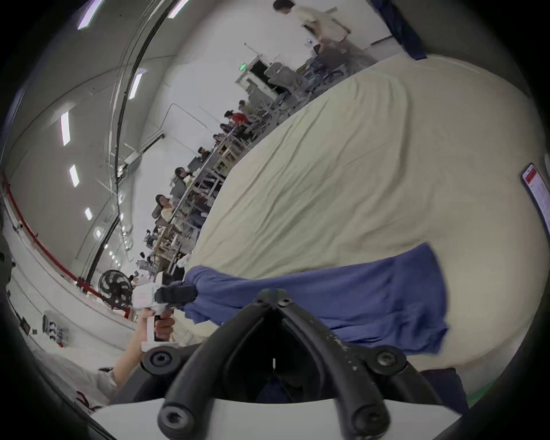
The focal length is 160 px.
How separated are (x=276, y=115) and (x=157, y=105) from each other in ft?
22.895

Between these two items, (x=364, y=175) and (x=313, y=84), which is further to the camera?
(x=313, y=84)

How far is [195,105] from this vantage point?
19.002 feet

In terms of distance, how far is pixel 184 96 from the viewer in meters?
5.354

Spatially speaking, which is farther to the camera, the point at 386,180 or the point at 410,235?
the point at 386,180

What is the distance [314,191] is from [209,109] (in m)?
8.124

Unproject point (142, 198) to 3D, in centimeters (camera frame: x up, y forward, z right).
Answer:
(117.2, 667.2, -700.3)

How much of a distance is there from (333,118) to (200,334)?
3.380 feet

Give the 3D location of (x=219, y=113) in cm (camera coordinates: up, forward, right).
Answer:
(490.2, 618.1, -256.4)

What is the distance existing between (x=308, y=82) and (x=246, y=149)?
10.384 feet

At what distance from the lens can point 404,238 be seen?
0.207 metres

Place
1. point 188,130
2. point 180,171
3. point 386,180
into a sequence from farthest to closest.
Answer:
1. point 188,130
2. point 180,171
3. point 386,180

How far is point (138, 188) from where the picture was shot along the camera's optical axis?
21.623 ft

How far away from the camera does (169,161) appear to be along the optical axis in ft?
27.819

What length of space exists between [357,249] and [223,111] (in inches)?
318.55

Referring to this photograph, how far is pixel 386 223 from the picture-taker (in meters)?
0.245

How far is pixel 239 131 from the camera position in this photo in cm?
452.3

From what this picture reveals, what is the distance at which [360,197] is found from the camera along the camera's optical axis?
1.032ft

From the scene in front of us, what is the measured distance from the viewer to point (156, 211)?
247.0cm

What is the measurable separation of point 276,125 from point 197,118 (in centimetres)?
529.6

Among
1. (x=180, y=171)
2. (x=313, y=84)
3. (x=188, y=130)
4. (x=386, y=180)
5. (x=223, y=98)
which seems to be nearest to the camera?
(x=386, y=180)

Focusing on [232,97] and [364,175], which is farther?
[232,97]

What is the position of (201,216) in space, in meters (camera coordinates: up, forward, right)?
(0.066, 2.597, -1.258)
